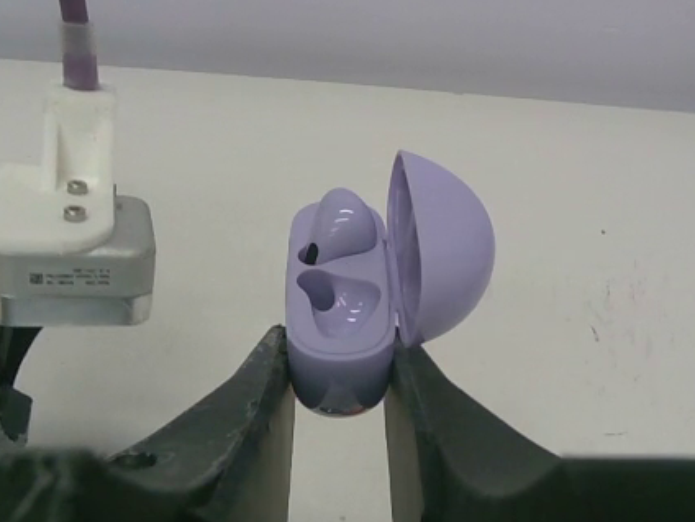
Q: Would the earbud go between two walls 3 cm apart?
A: Yes
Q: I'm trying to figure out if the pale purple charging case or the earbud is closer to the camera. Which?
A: Should be the pale purple charging case.
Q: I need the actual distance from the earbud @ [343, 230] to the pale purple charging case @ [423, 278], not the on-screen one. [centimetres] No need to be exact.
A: Around 3 cm, point to point.
